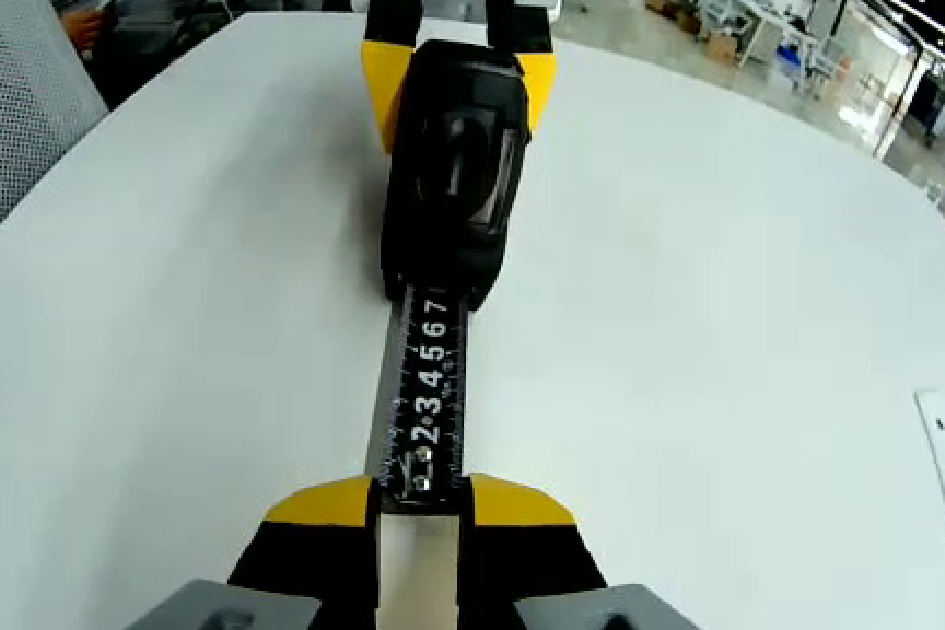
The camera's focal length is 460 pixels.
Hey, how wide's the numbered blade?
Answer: Around 2.0 cm
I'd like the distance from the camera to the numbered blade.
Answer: Around 12.1 cm
